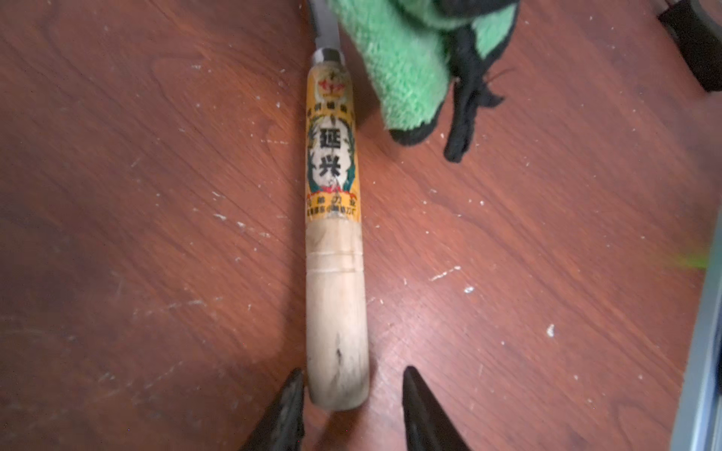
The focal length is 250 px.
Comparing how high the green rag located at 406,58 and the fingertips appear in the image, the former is higher.
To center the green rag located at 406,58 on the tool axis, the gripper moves 1.6 centimetres to the right and 9.8 centimetres up.
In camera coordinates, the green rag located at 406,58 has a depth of 7.7 centimetres.
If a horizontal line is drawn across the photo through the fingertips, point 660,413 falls below it.
